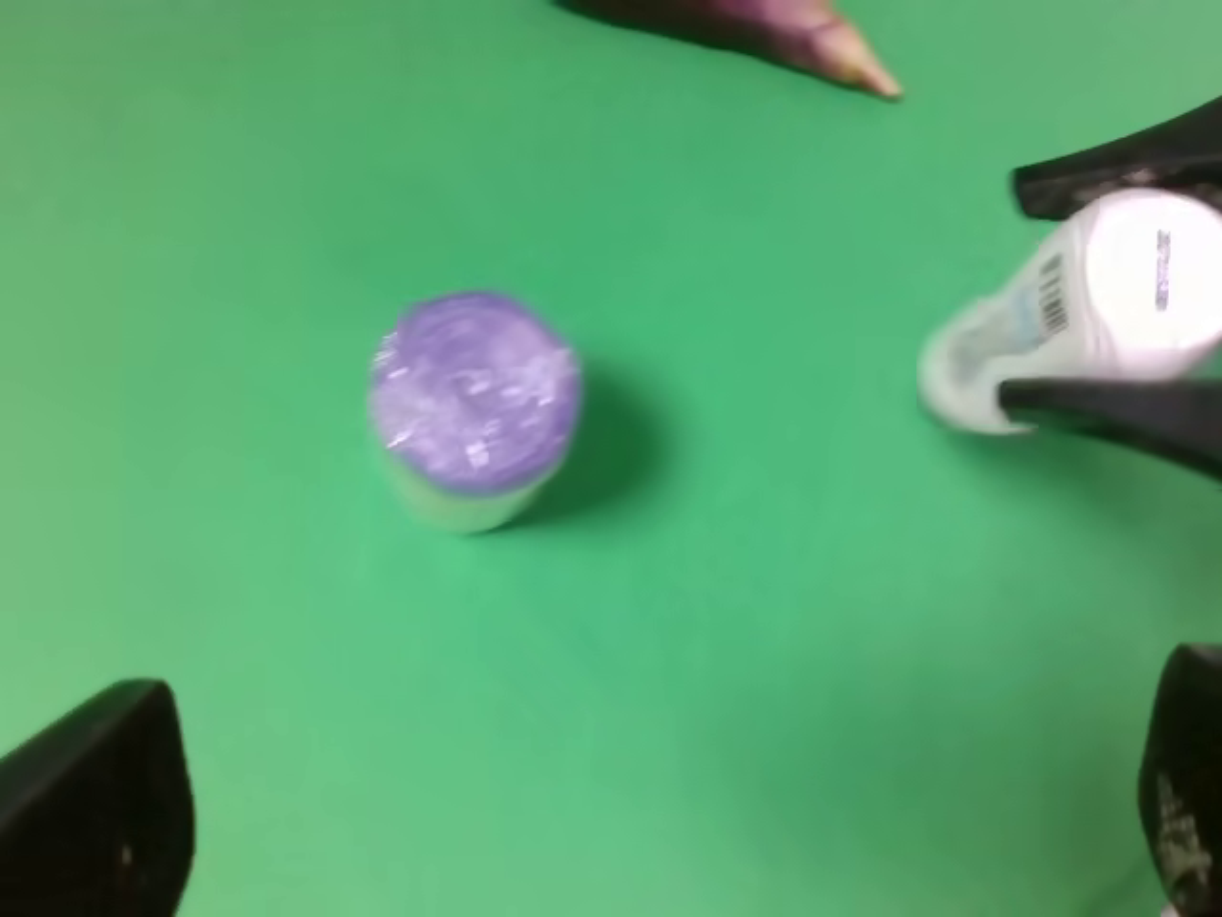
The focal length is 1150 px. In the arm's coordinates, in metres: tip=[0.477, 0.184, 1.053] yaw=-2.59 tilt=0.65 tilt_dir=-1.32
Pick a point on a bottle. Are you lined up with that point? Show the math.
Bottle: pixel (1098, 308)
Going straight down, the gripper lands at: (440, 732)
Error right in the picture ≈ 0.147 m
Error up in the picture ≈ 0.103 m
Picture right, in the arm's axes = (cos(yaw), sin(yaw)) = (cos(-2.59), sin(-2.59)) = (-0.852, -0.524)
Picture up, in the arm's axes = (-sin(yaw), cos(yaw)) = (0.524, -0.852)
Move = error right × picture right + error up × picture up = 0.147 × (-0.852, -0.524) + 0.103 × (0.524, -0.852) = (-0.071, -0.165) m
Goal = tip + move = (0.477, 0.184) + (-0.071, -0.165) = (0.406, 0.019) m
Length of the move = √((-0.071)² + (-0.165)²) = 0.180 m
Lined up (within 0.02 m)? 0.180 ≥ 0.02, so no
